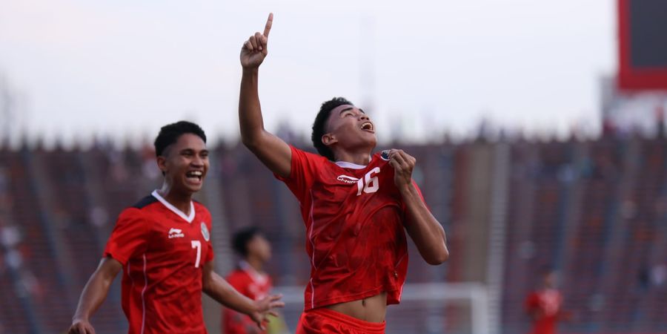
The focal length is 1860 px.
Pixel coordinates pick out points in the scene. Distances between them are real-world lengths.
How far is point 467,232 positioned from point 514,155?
16.6ft

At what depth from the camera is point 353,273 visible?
26.8 feet

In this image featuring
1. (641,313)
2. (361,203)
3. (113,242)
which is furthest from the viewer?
(641,313)

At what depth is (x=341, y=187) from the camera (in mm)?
8406

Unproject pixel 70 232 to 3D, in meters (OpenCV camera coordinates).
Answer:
(-6.81, 1.70, 48.16)

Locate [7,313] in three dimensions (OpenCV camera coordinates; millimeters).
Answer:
(-7559, 3389, 43031)

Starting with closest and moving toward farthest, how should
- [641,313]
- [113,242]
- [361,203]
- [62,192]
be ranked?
[361,203] < [113,242] < [641,313] < [62,192]

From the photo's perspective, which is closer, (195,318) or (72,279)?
(195,318)

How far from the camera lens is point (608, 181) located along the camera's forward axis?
50375 millimetres

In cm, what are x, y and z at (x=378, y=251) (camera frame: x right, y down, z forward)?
(20, 37, 827)

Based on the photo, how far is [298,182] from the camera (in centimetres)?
838

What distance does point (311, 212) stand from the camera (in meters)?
8.47

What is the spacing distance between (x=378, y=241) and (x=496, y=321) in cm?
3361

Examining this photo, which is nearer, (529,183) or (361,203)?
(361,203)

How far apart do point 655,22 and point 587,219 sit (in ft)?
37.1

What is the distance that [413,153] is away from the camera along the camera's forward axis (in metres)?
53.6

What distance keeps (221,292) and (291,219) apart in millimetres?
38907

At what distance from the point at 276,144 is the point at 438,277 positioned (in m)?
37.9

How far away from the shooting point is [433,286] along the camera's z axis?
4325 cm

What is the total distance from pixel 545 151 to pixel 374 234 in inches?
1772

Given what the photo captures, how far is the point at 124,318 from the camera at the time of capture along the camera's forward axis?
142ft

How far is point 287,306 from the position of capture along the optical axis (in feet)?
128
